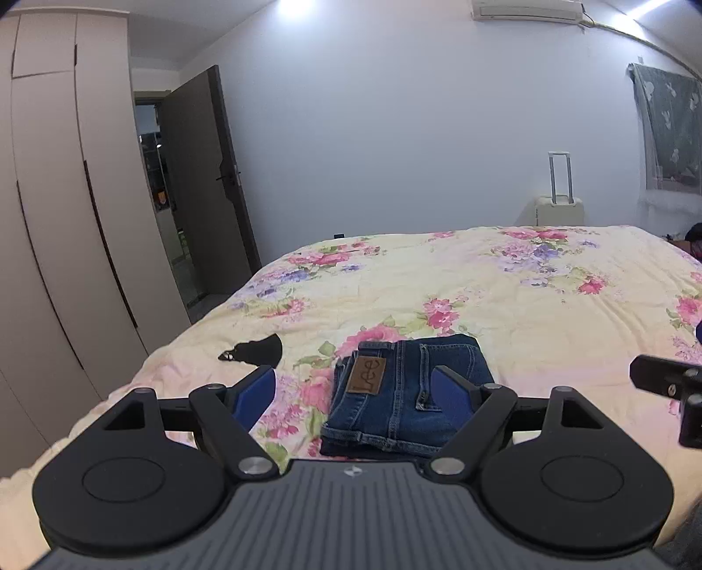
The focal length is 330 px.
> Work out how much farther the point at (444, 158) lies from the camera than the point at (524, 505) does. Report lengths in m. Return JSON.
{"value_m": 2.11}
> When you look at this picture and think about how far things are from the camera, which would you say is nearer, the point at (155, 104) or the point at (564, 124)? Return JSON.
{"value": "point at (564, 124)"}
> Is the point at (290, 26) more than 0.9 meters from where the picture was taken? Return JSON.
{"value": true}
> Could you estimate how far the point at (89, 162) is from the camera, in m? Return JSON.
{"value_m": 1.23}
